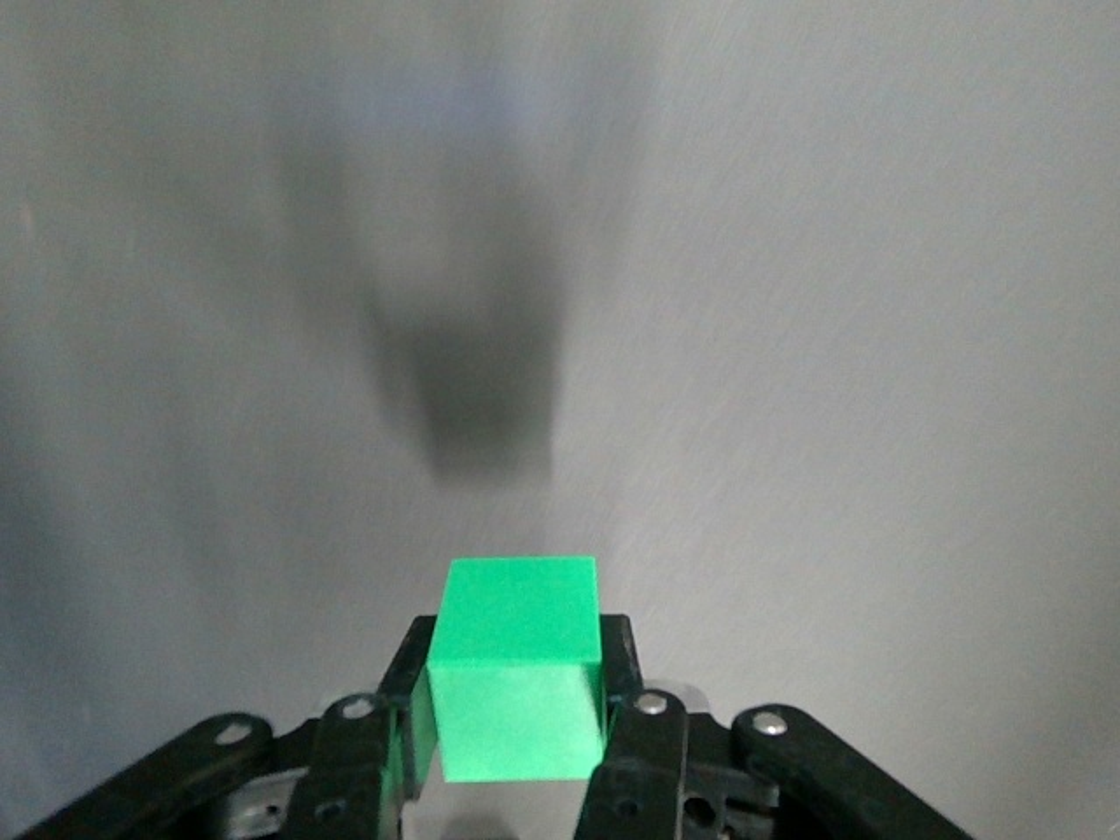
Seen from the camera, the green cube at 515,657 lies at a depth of 13 cm.
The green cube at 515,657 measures 3 cm across.
